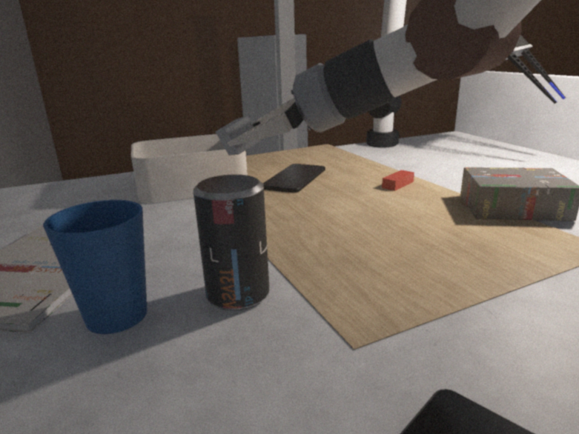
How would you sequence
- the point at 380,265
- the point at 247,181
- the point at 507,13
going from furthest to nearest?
1. the point at 380,265
2. the point at 247,181
3. the point at 507,13

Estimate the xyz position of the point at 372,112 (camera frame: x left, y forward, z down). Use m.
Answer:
(-0.196, 1.010, -0.248)

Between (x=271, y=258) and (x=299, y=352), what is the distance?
170 millimetres

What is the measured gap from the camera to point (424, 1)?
33.7cm

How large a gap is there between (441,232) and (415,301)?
17.8 centimetres

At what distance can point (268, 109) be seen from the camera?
8.423 ft

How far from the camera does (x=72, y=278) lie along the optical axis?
1.197ft

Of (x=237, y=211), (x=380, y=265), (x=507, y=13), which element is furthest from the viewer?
(x=380, y=265)

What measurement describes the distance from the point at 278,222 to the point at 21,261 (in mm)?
327

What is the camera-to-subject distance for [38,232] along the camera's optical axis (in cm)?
59.0

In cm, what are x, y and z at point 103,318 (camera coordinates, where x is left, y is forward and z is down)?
(16.7, 38.3, 9.1)

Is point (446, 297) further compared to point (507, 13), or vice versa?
point (446, 297)

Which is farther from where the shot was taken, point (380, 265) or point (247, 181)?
point (380, 265)

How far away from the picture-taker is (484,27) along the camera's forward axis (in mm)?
316

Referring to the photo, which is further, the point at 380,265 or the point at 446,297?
the point at 380,265

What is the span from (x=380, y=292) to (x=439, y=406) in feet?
0.508

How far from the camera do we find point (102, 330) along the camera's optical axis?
0.390m

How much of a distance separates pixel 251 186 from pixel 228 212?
0.034 metres

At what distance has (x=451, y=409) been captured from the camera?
11.45 inches

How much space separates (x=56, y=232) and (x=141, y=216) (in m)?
0.069

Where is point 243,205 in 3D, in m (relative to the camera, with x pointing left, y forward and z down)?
(0.041, 0.379, -0.010)

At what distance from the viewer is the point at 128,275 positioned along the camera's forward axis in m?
0.378

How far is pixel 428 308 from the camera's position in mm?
411
